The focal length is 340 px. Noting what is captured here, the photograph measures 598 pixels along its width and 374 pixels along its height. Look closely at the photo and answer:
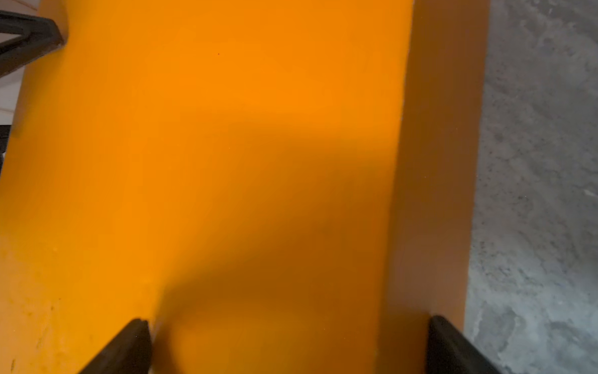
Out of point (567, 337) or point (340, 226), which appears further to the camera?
point (567, 337)

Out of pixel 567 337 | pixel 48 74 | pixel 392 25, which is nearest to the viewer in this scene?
pixel 392 25

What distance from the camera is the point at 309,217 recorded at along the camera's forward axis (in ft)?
0.24

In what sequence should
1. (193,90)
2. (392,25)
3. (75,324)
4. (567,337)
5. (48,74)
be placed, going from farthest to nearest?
(48,74) > (567,337) > (75,324) > (193,90) > (392,25)

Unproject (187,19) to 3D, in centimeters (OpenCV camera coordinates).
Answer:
(-3.4, -4.8, 9.9)

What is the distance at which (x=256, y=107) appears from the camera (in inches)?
3.15

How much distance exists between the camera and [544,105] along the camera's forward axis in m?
0.15

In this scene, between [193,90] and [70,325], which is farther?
[70,325]

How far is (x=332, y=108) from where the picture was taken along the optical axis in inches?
2.72

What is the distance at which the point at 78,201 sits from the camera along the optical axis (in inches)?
5.17

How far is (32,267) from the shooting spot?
0.15 m

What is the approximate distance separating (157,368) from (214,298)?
22mm

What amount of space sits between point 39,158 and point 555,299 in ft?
0.79

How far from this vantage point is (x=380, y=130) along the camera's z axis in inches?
2.54

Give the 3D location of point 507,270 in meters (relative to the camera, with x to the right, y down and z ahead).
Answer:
(0.092, 0.033, 0.157)

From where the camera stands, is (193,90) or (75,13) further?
(75,13)

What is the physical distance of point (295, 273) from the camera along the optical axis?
0.07m

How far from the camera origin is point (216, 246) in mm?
85

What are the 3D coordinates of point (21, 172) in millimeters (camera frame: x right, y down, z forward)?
(-147, -8, 175)

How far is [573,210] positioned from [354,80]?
13.2cm

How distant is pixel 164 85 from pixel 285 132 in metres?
0.05
